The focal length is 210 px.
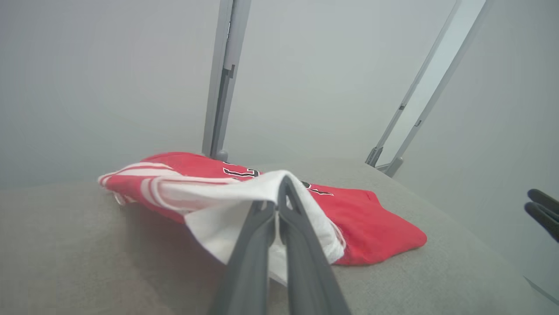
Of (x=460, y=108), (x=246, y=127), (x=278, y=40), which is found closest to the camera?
(x=278, y=40)

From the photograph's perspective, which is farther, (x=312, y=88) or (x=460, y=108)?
(x=460, y=108)

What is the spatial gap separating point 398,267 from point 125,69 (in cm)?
58.7

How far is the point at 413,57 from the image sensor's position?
937mm

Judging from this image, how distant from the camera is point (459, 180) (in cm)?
89.7

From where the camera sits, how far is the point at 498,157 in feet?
2.563

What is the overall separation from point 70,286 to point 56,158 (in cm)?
40.8

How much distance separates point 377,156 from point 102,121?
121.5cm

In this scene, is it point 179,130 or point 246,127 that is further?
point 246,127

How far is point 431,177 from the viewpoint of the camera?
3.263 ft

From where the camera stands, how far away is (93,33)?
357 millimetres

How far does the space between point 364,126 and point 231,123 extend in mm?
674

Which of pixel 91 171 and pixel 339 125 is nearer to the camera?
pixel 91 171

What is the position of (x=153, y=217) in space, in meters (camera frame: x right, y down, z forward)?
(-0.144, 0.057, 0.241)

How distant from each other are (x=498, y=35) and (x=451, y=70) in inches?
7.53

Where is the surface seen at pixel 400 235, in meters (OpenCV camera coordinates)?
(0.174, 0.097, 0.307)

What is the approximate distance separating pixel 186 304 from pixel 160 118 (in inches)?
17.84

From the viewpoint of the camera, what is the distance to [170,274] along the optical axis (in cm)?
19.2

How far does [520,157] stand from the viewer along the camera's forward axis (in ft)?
2.380

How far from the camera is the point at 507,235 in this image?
0.752 m

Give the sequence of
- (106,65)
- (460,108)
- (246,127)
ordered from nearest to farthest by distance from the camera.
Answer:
(106,65)
(246,127)
(460,108)

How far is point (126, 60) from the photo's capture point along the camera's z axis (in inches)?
16.03

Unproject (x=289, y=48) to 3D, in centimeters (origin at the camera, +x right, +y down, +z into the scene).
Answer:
(2.7, -34.1, 60.4)
